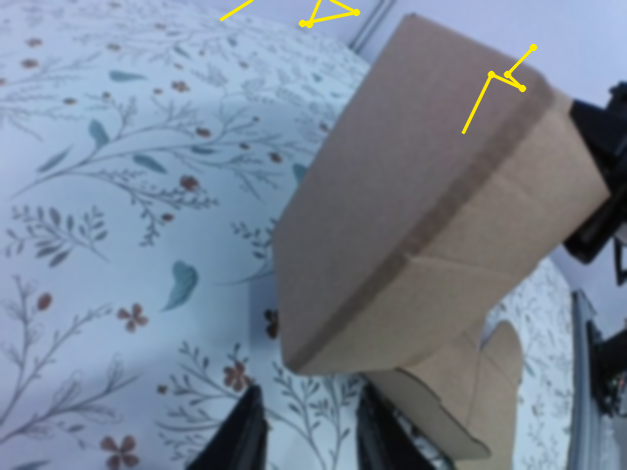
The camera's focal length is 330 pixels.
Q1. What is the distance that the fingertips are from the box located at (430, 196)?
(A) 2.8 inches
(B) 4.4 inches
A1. (A) 2.8 inches

